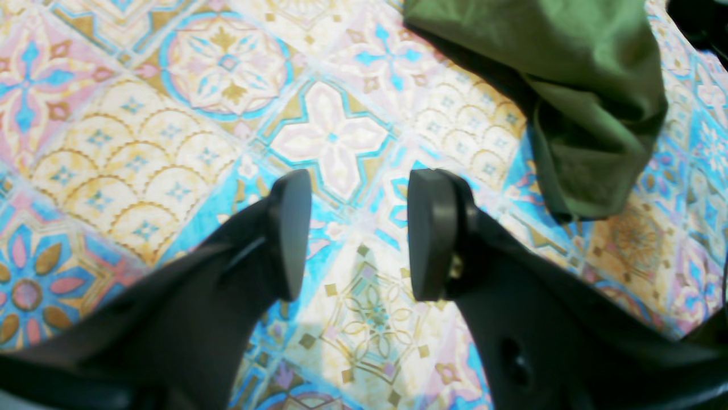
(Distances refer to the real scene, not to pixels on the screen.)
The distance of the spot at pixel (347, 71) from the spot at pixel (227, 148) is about 11 centimetres.
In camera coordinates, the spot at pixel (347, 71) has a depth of 24 centimetres.
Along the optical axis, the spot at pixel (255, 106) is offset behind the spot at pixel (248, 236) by 13 centimetres.
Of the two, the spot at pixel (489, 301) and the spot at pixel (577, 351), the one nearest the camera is the spot at pixel (577, 351).
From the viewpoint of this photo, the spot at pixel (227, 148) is 20 centimetres away.
